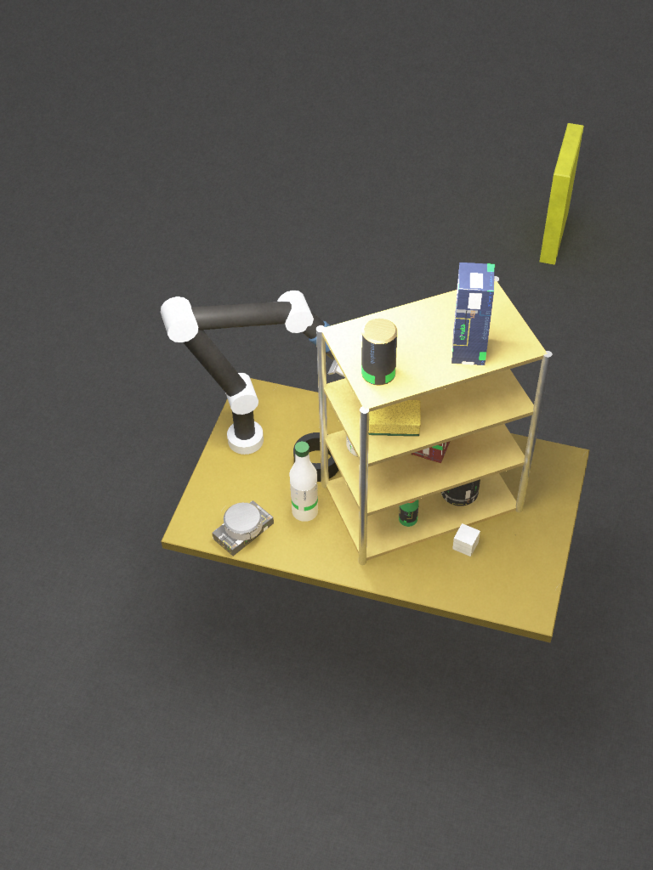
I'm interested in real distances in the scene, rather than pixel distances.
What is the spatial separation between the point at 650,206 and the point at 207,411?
184.6 cm

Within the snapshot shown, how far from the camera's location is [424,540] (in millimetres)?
2665

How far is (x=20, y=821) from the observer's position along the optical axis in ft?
9.641

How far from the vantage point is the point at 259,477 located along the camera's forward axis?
278.7 centimetres

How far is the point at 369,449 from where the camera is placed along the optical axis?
2.393 metres

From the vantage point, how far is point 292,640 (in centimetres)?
325.2

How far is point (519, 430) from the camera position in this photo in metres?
3.713

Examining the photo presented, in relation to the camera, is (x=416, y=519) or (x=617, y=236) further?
(x=617, y=236)

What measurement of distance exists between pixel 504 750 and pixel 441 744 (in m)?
0.160

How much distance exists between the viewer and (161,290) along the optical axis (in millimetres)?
4138

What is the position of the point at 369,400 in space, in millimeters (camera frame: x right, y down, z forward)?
(81, -65, 2253)

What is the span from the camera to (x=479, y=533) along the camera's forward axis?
2.629 meters

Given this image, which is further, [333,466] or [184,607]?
[184,607]

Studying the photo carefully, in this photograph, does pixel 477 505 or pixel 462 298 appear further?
pixel 477 505

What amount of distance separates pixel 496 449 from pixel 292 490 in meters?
0.458

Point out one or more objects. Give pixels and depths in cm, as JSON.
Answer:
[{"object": "can", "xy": [378, 352], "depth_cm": 220.0}]

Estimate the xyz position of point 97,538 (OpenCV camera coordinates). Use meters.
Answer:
(-0.667, 0.301, 3.477)

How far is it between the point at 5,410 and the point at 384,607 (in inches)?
54.82
